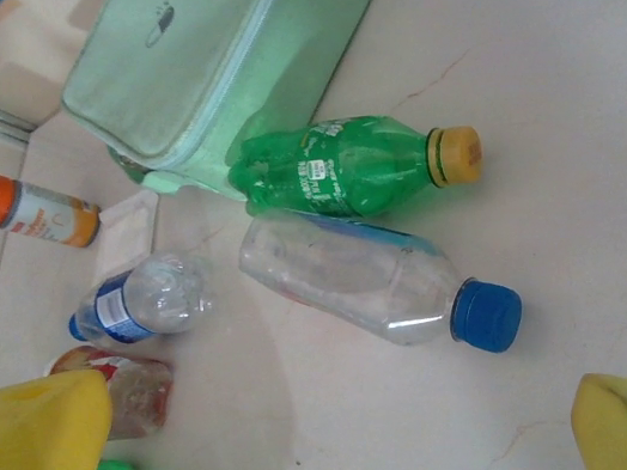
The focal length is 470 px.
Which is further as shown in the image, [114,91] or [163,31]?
[114,91]

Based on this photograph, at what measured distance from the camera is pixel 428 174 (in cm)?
24.2

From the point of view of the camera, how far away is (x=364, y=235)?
244mm

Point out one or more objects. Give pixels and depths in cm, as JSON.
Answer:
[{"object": "pouch", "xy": [218, 49], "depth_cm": 30.6}]

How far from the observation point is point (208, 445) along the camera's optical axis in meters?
0.341

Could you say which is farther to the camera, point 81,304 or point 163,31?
point 81,304

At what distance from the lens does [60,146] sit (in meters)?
0.673

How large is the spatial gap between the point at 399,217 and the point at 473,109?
0.079m

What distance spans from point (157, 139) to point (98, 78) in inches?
6.05

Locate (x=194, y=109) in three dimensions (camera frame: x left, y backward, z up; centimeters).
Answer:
(7.6, -30.3, 8.0)

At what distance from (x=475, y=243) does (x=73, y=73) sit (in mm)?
407

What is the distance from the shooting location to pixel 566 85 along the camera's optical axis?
9.72 inches

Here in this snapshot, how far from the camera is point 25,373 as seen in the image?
550 mm

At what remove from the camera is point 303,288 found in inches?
10.07

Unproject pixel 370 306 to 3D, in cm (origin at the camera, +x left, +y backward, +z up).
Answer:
(-2.8, -22.6, -3.5)

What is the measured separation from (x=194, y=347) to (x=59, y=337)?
0.232m

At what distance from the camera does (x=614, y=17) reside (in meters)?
0.240

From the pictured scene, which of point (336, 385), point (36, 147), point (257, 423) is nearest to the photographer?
point (336, 385)
